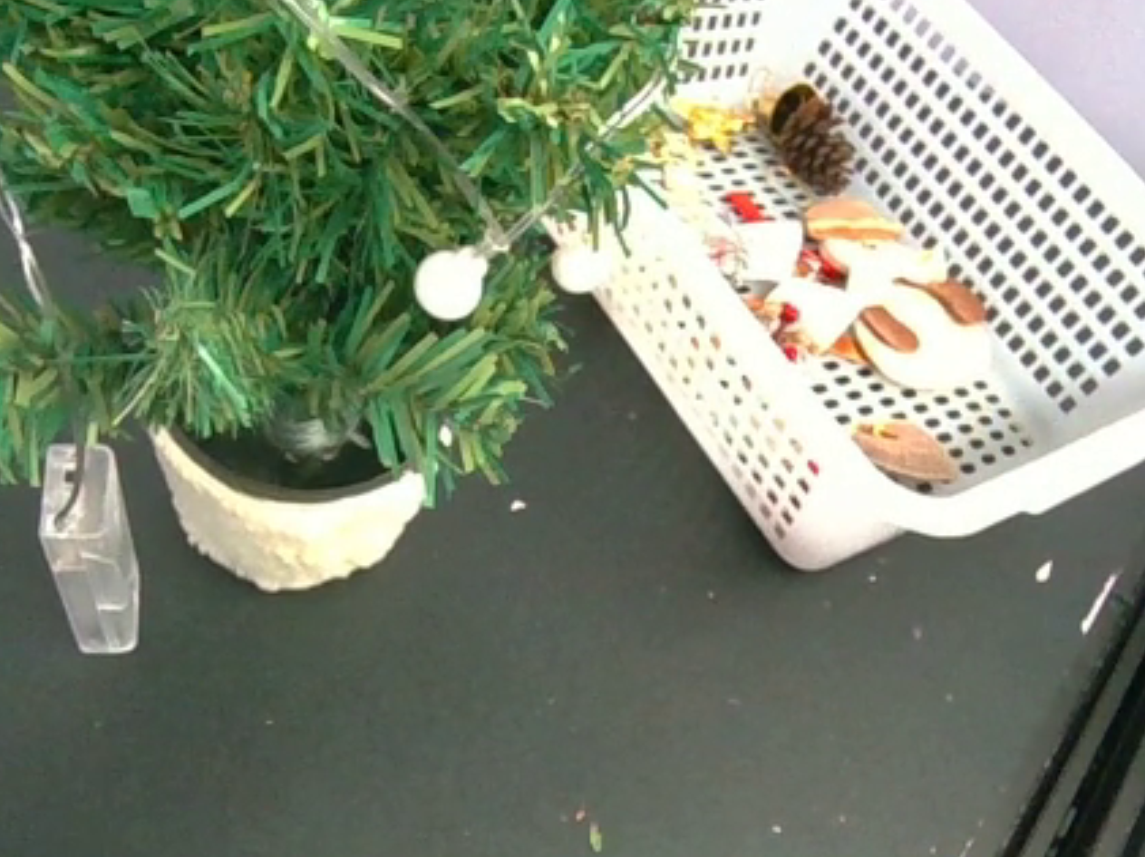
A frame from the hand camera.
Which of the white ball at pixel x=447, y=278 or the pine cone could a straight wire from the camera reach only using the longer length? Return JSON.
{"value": "the pine cone"}

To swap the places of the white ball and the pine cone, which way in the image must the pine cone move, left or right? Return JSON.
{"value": "left"}

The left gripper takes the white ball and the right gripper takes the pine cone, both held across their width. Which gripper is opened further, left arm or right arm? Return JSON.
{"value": "right arm"}

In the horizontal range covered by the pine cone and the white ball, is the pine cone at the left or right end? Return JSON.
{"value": "right"}

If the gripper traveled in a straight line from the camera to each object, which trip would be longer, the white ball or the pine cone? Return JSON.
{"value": "the pine cone"}

